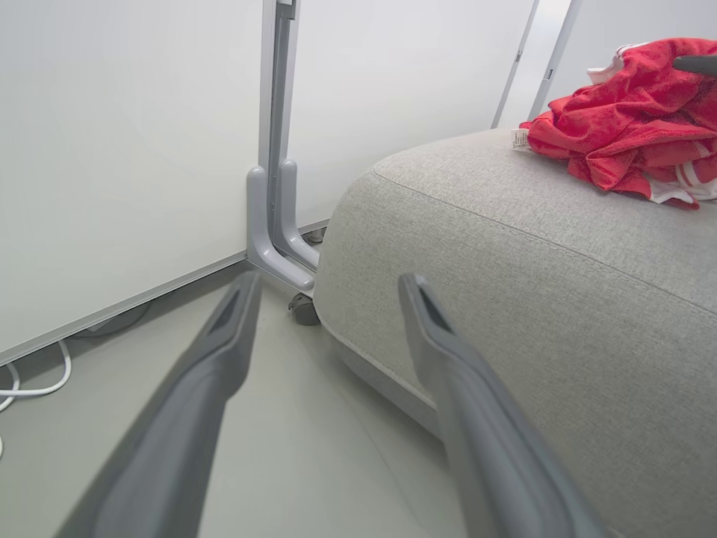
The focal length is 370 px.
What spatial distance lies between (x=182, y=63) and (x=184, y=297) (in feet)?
1.342

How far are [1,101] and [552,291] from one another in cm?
54.0

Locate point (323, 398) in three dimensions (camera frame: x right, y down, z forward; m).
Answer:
(-0.053, 0.194, 0.550)

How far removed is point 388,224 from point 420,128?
2.386ft

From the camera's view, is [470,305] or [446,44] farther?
[446,44]

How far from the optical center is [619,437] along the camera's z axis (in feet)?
0.985

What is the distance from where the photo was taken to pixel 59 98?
1.172 feet

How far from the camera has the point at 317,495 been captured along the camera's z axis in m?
0.438

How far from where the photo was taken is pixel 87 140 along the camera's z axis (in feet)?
1.302

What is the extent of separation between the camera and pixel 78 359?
525 mm

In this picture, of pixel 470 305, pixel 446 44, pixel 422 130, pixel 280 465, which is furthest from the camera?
pixel 422 130

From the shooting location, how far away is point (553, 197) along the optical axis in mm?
350

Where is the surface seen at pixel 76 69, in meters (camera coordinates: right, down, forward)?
(-0.301, -0.214, 0.358)

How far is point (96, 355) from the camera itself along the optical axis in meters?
0.537

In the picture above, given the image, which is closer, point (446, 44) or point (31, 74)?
point (31, 74)

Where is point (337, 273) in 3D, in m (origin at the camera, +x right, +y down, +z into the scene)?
(-0.026, 0.006, 0.457)

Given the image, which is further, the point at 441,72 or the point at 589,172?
the point at 441,72

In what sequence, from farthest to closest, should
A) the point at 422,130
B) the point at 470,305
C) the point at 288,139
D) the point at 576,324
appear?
the point at 422,130 > the point at 288,139 > the point at 470,305 > the point at 576,324

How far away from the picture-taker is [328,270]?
473 mm

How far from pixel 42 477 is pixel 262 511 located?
0.256 meters

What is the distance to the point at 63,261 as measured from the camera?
0.435m

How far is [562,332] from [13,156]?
0.555 meters

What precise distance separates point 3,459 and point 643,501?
0.660 meters
